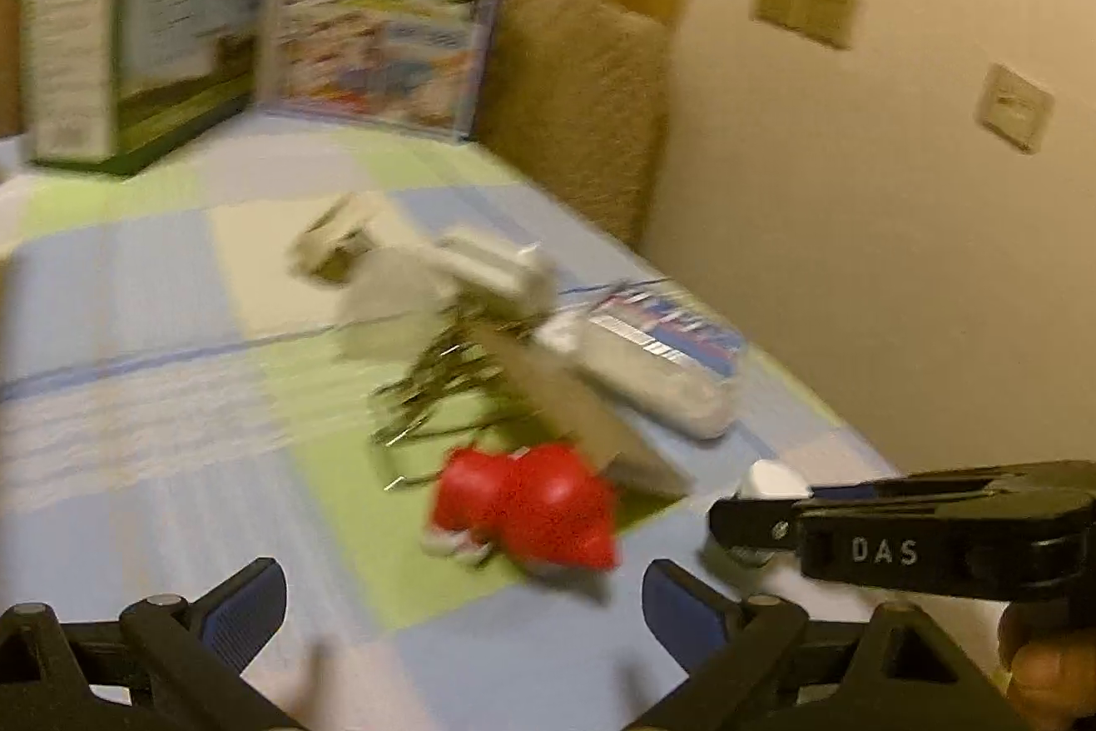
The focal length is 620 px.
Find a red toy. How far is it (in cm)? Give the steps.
Location: (539, 504)
Edges: (436, 496), (613, 508)
Size in pixels = sqrt((613 - 436)^2 + (508 - 496)^2) = 177 px
Real size: about 6.1 cm
Distance = focal length * real size / size in pixels = 620 * 6.1 / 177 = 21.4 cm
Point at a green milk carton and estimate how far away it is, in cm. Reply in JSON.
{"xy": [141, 34], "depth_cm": 36.7}
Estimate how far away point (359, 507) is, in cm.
23.3
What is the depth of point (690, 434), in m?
0.302
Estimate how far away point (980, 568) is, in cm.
10.2
